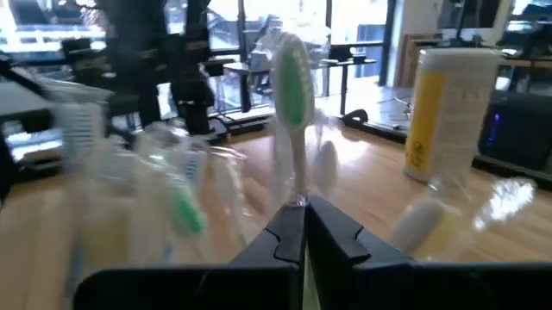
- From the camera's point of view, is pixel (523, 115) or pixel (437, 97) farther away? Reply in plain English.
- pixel (523, 115)
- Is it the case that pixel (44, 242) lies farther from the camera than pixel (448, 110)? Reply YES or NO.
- NO.
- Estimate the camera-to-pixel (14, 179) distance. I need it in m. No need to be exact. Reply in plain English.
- 0.48 metres.
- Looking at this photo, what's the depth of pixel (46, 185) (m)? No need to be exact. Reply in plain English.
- Somewhere near 0.48 metres.
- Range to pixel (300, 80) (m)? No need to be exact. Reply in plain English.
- Roughly 0.10 metres from the viewpoint.
